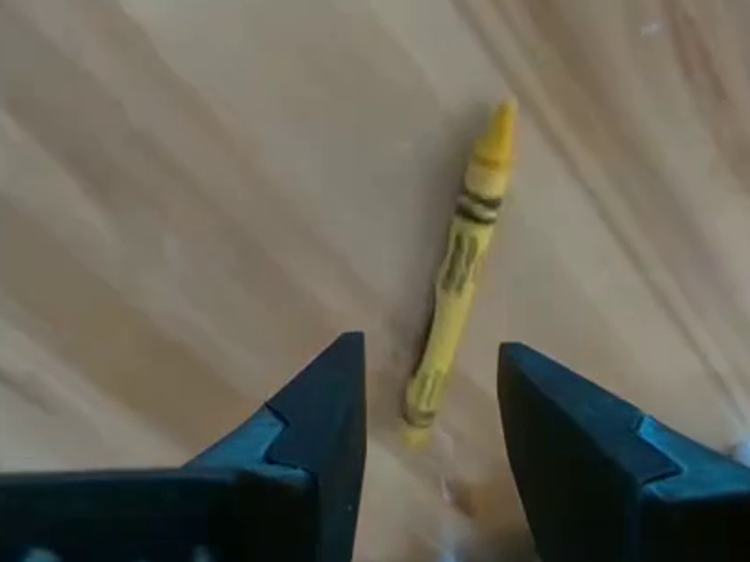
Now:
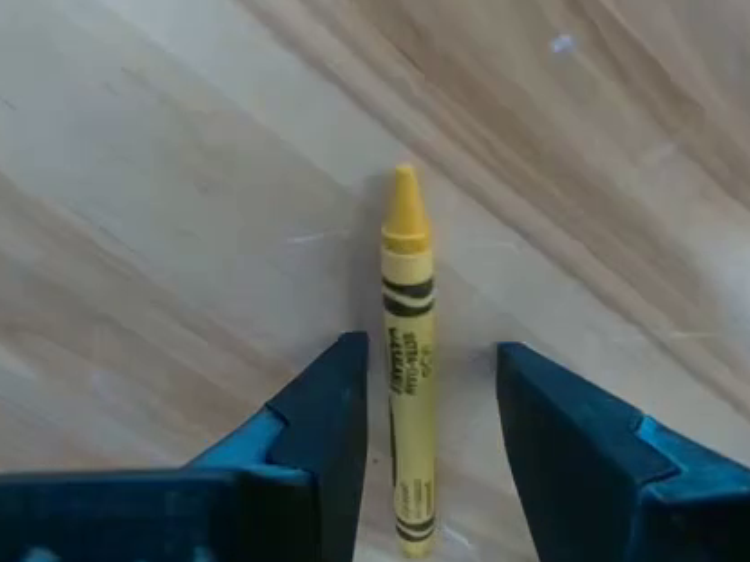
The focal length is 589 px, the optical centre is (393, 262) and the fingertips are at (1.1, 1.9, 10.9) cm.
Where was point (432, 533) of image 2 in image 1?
[430, 426]
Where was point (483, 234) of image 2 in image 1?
[547, 170]
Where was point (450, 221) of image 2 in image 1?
[526, 153]
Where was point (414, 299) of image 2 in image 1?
[483, 210]
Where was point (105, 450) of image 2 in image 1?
[155, 314]
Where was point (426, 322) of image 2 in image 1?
[487, 234]
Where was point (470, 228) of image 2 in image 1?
[539, 163]
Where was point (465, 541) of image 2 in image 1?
[449, 439]
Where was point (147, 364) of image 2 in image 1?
[223, 236]
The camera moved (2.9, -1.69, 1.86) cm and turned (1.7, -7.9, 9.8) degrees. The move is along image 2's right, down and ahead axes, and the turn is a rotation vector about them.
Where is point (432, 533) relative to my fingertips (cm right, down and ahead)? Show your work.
Match in image 1: (430, 426)
Lens distortion: small
Corrected for the turn = (430, 426) rotated by (-1.7, 7.9, -9.8) degrees = (543, 433)
Parallax in x = 543 − 432 = 111 px
Pixels from centre = 543 − 393 = 150 px
Depth = (focal length × move right − pixels from centre × move ahead) ÷ parallax = (589 × 2.9 − 150 × 1.86) ÷ 111 = (1708.1 − 279) ÷ 111 = 1429.1 ÷ 111 = 12.9 cm
Right of the camera = (x − centre x) × depth ÷ focal length = (432 − 393) × 12.9 ÷ 589 = 0.9 cm
Down from the camera = (y − centre y) × depth ÷ focal length = (533 − 262) × 12.9 ÷ 589 = 5.9 cm
From the fingertips = (right, down, depth) − fingertips = (0.9, 5.9, 12.9) − (1.1, 1.9, 10.9) = (-0.2, 4.0, 2.0) cm
Is that point where the fingertips would close? no
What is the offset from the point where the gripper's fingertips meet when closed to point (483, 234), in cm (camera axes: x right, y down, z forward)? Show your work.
Match in image 1: (547, 170)
Lens distortion: small
Corrected for the turn = (547, 170) rotated by (-1.7, 7.9, -9.8) degrees = (619, 151)
Parallax in x = 619 − 483 = 136 px
Pixels from centre = 619 − 393 = 226 px
Depth = (focal length × move right − pixels from centre × move ahead) ÷ parallax = (589 × 2.9 − 226 × 1.86) ÷ 136 = (1708.1 − 420.36) ÷ 136 = 1287.74 ÷ 136 = 9.5 cm
Right of the camera = (x − centre x) × depth ÷ focal length = (483 − 393) × 9.5 ÷ 589 = 1.5 cm
Down from the camera = (y − centre y) × depth ÷ focal length = (234 − 262) × 9.5 ÷ 589 = -0.5 cm
From the fingertips = (right, down, depth) − fingertips = (1.5, -0.5, 9.5) − (1.1, 1.9, 10.9) = (0.4, -2.4, -1.4) cm
Is that point where the fingertips would close? no
